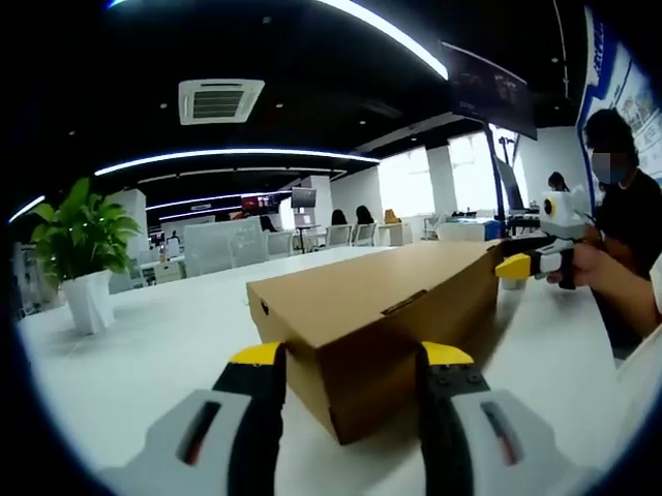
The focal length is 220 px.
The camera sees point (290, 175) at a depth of 5.7 meters.
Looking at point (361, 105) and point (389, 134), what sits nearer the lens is point (361, 105).
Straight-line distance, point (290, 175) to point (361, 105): 3.3 meters.
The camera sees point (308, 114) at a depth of 3.0 meters.
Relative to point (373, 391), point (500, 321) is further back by 0.1 meters.
